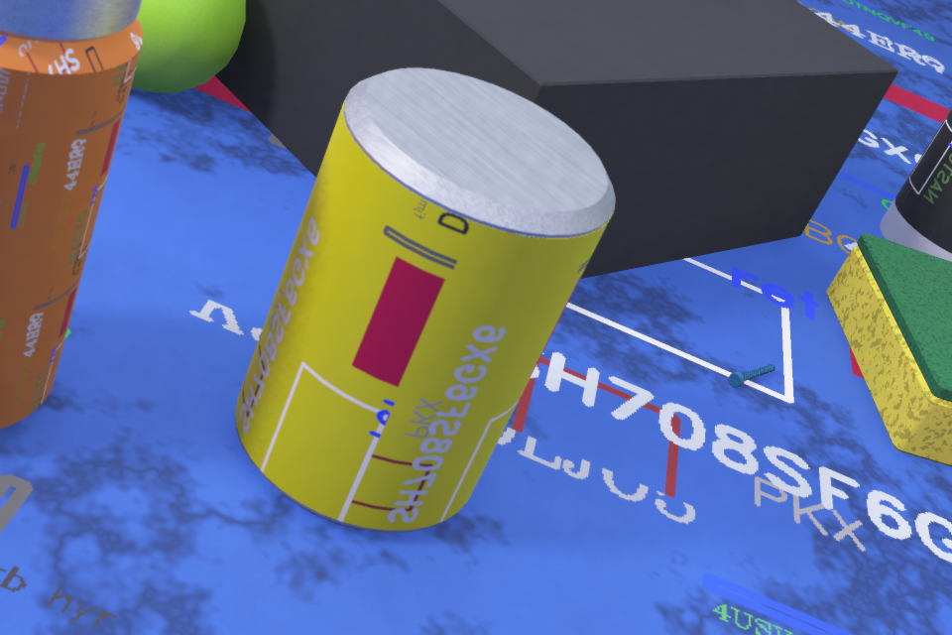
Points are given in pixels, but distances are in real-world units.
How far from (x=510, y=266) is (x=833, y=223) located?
15.53 inches

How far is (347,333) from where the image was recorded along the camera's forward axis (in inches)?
13.37

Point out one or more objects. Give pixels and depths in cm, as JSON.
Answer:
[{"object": "bolt", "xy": [741, 378], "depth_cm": 51.0}]

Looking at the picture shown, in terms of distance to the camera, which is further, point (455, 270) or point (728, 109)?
point (728, 109)

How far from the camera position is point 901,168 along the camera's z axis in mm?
783

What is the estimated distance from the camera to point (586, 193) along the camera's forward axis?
338mm

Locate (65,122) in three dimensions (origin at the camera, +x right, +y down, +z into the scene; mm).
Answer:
(-90, -43, 297)

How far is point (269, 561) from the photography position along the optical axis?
35.3cm

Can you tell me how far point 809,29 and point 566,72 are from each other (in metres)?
0.196

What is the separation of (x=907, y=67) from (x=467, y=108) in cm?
69.0

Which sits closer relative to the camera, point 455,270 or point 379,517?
point 455,270

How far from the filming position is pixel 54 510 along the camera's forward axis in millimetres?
340

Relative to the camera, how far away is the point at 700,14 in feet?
1.830

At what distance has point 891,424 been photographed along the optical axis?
1.720 ft

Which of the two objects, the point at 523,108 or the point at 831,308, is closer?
the point at 523,108

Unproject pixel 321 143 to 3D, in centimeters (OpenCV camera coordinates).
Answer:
(-5.9, -6.6, 51.6)

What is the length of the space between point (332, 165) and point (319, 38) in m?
0.186

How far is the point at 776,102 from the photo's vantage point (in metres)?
0.546
